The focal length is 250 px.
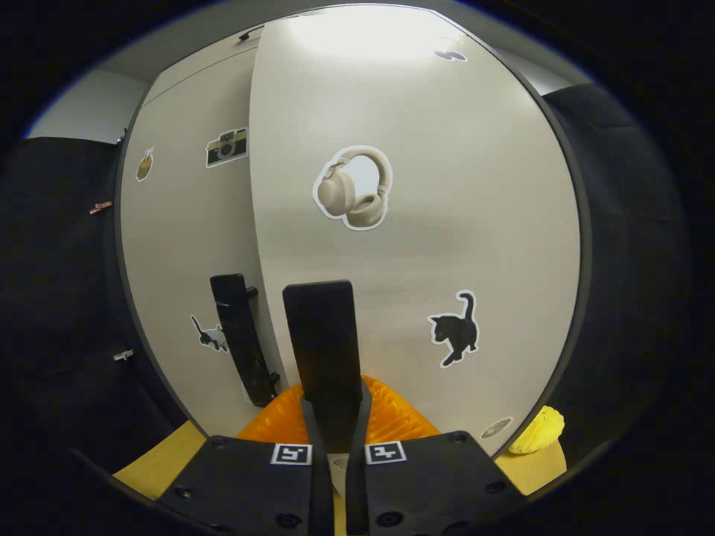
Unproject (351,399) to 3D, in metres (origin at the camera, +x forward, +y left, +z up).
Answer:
(0.102, 0.002, -0.074)

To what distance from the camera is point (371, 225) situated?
0.125m

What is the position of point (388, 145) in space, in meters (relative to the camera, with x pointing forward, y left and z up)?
(0.120, -0.019, 0.080)

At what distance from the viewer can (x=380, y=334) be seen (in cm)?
13.2

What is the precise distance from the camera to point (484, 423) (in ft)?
0.475

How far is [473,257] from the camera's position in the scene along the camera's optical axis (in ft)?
0.417

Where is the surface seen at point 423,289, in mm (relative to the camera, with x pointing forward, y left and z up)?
(130, -37, -13)

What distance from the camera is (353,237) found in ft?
0.414

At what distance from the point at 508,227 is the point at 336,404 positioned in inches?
5.91

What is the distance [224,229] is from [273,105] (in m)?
0.112

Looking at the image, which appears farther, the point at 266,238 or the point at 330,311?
the point at 266,238

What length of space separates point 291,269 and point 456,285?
94 millimetres

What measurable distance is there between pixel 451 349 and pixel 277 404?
0.354 feet

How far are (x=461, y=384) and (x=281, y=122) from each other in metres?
0.230

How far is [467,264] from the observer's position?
0.419ft

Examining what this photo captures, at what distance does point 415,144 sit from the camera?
0.119 m

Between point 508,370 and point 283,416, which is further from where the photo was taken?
point 508,370

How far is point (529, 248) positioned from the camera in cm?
12.6

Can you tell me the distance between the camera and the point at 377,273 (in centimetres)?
12.8

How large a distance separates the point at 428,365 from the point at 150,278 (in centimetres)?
26.2

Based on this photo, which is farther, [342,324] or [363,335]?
[363,335]
